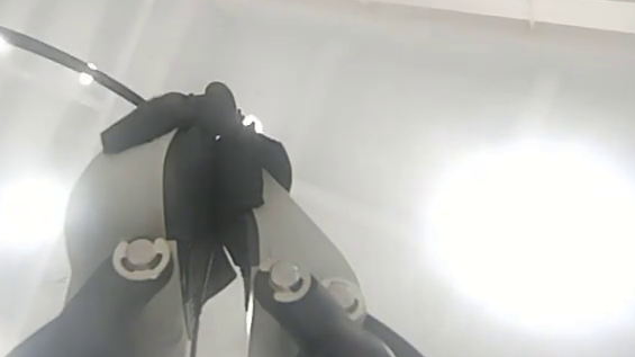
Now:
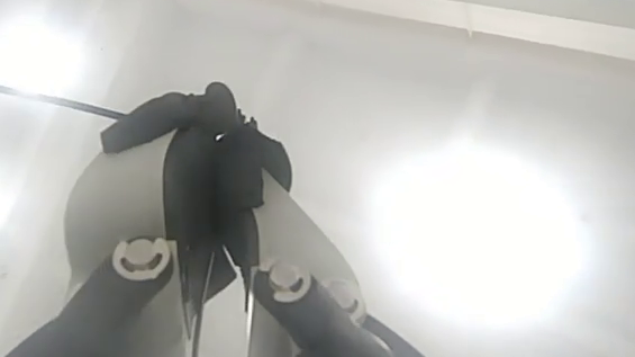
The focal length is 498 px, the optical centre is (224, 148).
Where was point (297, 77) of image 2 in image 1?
[346, 77]
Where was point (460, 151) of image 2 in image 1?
[523, 149]
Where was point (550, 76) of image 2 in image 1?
[622, 65]
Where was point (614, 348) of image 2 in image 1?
out of view
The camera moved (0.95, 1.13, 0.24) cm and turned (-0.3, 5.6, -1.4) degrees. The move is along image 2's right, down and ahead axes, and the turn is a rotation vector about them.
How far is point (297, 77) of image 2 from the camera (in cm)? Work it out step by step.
Same point in image 1: (346, 77)
Lens distortion: small
Corrected for the turn = (346, 77) rotated by (0.3, -5.6, 1.4) degrees = (297, 78)
Disparity in y = 78 - 77 = 1 px, too small to triangulate
Depth ≈ 476.0 cm
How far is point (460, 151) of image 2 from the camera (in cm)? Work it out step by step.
Same point in image 1: (523, 149)
Lens distortion: small
Corrected for the turn = (523, 149) rotated by (0.3, -5.6, 1.4) degrees = (460, 153)
Disparity in y = 153 - 151 = 2 px, too small to triangulate
Depth ≈ 417.0 cm
